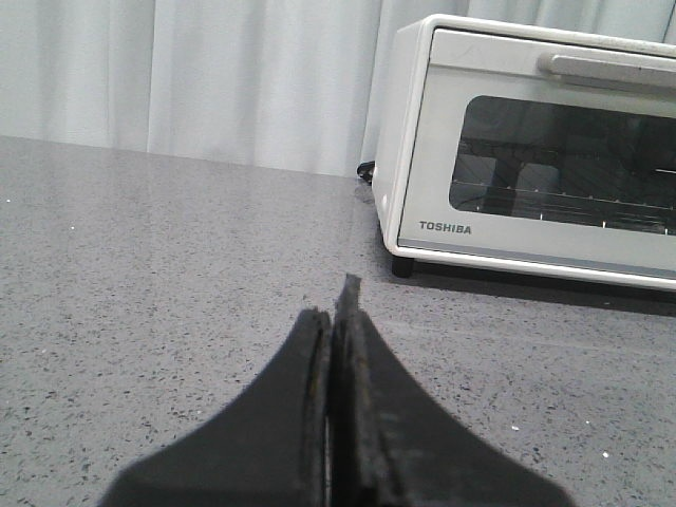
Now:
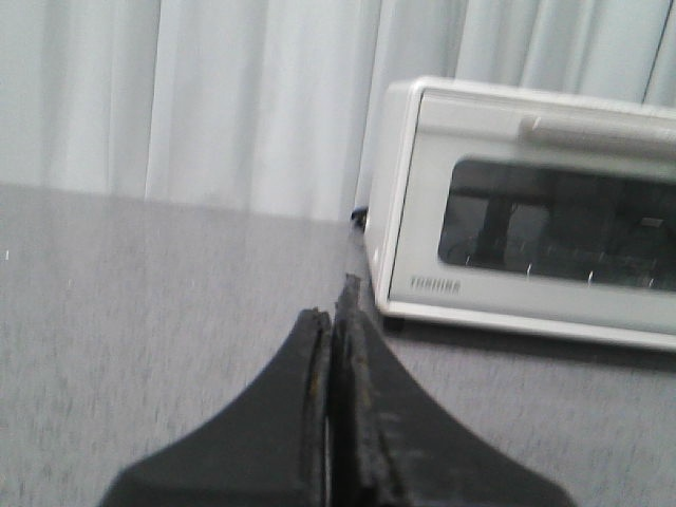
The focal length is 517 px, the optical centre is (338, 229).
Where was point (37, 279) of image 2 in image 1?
[41, 226]
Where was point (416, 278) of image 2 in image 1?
[426, 222]
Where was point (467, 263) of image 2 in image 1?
[478, 209]
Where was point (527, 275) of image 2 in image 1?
[541, 221]
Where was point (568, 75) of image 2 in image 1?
[584, 18]
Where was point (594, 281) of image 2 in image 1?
[610, 227]
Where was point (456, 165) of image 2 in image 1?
[470, 105]
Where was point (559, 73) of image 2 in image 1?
[574, 17]
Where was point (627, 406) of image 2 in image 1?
[639, 348]
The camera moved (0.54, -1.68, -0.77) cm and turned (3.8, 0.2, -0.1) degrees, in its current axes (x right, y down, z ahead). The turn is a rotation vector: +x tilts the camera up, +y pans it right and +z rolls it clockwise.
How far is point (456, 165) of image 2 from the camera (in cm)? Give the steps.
In image 1: (470, 105)
Lens distortion: small
With the camera's turn undone = (470, 105) rotated by (-3.8, -0.2, 0.1) degrees = (466, 141)
Parallax in y = 141 − 165 = -24 px
Pixels from centre = 141 − 229 = -88 px
Depth = (focal length × move down − pixels from centre × move ahead) ÷ parallax = (517 × (-1.68) − (-88) × (-0.77)) ÷ (-24) = (-868.56 − 67.76) ÷ (-24) = -936.32 ÷ (-24) = 39.0 cm
